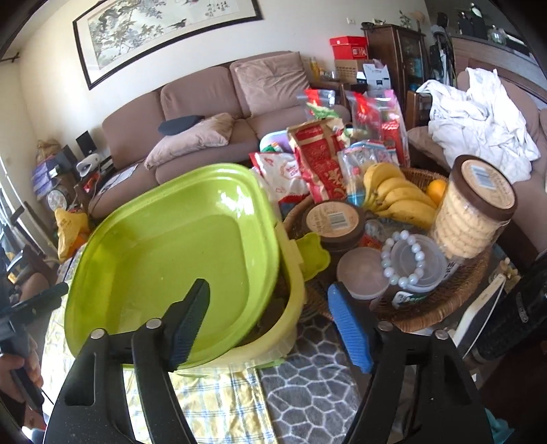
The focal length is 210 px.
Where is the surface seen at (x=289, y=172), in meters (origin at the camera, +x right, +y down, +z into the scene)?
(0.051, -0.132, 0.499)

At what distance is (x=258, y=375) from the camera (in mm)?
250

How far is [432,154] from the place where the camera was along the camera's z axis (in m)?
0.651

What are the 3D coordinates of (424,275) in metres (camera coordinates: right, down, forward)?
(0.196, 0.061, 0.207)

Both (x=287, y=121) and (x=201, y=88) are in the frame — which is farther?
(x=201, y=88)

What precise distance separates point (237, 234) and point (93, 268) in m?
0.231

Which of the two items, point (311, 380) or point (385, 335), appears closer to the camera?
point (385, 335)

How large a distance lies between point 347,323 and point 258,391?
0.812 ft

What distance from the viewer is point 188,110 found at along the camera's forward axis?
1.375m

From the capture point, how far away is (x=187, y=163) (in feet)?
3.377

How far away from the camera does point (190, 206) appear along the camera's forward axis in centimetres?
29.1

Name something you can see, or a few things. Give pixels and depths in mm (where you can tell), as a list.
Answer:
- box (291, 290)
- white bead bracelet (400, 260)
- clear container (434, 265)
- wicker basket (444, 307)
- brown-lidded tub (335, 222): 294 mm
- lid (171, 270): 245 mm

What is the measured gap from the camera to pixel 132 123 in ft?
4.155

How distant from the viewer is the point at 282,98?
1.373 meters

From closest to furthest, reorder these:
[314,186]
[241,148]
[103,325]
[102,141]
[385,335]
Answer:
[385,335] → [103,325] → [314,186] → [241,148] → [102,141]

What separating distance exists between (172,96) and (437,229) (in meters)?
1.780

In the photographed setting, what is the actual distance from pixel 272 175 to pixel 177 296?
0.368 meters

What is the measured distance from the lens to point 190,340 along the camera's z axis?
7.5 centimetres
